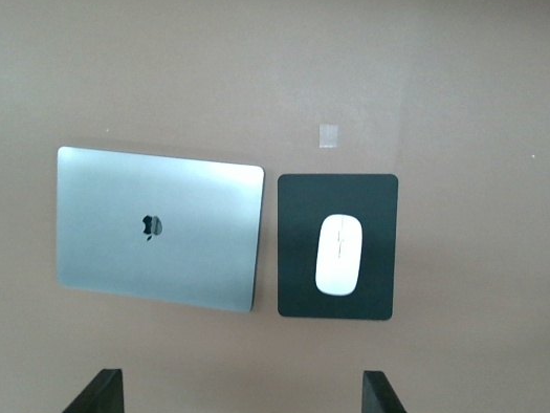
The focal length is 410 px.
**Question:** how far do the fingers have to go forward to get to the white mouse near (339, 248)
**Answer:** 406 mm

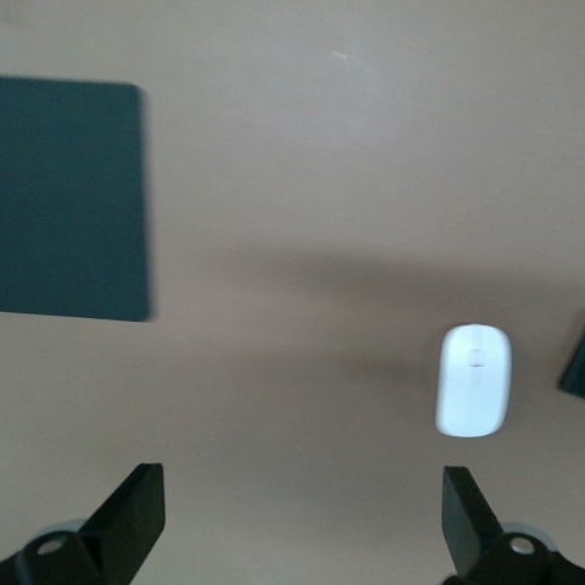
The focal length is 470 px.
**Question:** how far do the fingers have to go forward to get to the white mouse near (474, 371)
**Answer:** 263 mm

